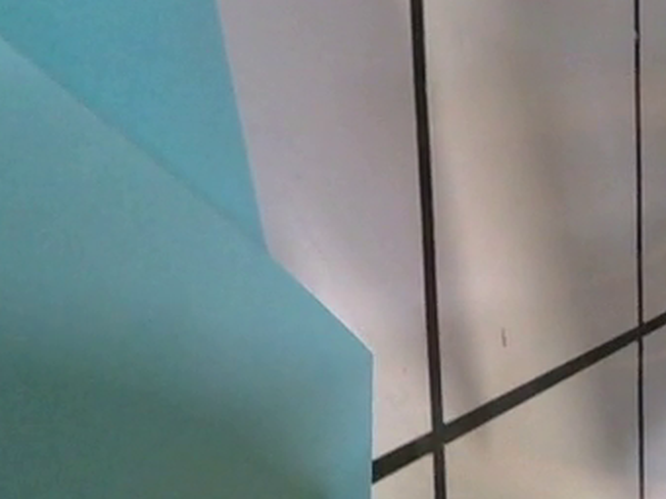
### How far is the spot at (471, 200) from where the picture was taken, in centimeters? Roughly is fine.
About 14cm.

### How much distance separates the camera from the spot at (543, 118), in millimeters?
About 166mm.

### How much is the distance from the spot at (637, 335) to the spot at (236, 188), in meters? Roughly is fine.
About 0.15m.

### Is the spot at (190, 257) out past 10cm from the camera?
No.

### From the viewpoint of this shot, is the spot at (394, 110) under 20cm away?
Yes.

